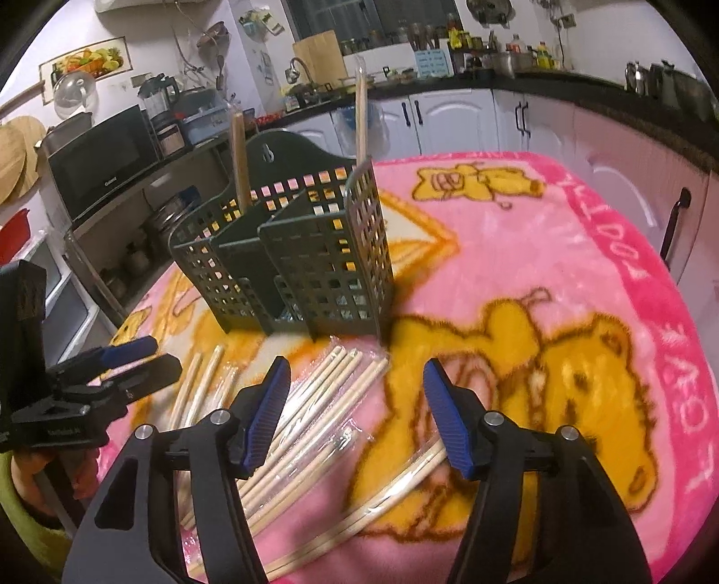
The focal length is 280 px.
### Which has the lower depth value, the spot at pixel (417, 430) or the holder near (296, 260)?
spot at pixel (417, 430)

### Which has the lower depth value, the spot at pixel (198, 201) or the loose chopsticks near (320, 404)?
loose chopsticks near (320, 404)

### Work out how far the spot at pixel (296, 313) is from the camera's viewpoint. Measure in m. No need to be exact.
0.22

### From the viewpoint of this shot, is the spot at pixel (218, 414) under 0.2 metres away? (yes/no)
Yes.

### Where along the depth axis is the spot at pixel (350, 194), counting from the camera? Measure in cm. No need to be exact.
15

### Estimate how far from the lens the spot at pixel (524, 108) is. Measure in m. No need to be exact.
0.62

